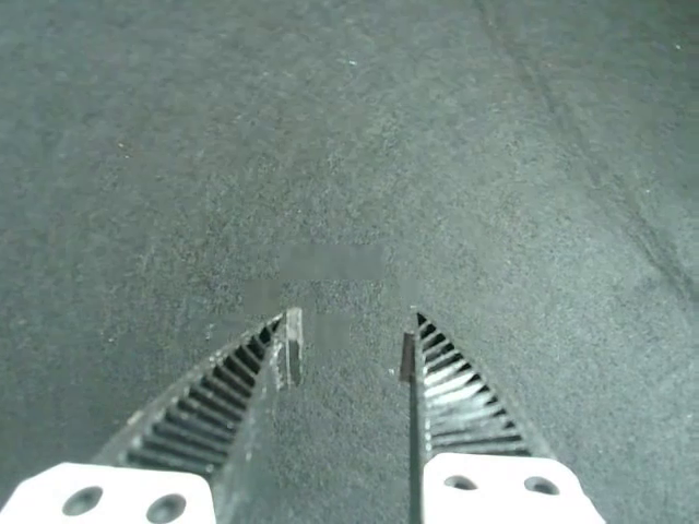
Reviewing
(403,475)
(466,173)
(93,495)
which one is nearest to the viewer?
(93,495)

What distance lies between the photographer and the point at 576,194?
20.5 cm

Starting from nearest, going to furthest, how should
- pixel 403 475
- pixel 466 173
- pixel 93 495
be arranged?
pixel 93 495, pixel 403 475, pixel 466 173

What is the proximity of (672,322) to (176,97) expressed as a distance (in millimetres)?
210

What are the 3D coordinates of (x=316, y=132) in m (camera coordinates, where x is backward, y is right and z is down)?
(-0.196, -0.010, -0.049)

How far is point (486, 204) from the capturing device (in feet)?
0.65

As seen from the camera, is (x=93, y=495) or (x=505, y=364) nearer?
(x=93, y=495)

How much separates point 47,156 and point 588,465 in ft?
0.71

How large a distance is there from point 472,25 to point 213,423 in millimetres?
209

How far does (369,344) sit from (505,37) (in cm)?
15.6

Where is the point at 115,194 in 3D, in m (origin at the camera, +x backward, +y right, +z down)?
(-0.174, -0.079, -0.021)

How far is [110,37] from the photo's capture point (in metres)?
0.20

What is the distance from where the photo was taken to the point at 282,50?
20.6 cm

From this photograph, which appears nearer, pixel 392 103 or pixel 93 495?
pixel 93 495

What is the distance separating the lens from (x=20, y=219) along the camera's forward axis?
0.17 m

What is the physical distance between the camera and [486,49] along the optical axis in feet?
0.73

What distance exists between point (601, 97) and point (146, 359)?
0.713 ft

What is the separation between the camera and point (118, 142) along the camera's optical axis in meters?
0.18

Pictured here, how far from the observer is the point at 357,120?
200mm

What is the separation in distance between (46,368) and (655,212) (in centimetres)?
23.5

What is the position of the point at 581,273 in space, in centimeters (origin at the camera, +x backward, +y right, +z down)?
(-19.3, 9.4, 0.7)

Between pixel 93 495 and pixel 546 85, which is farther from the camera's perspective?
pixel 546 85

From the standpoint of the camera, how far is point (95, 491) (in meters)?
0.07
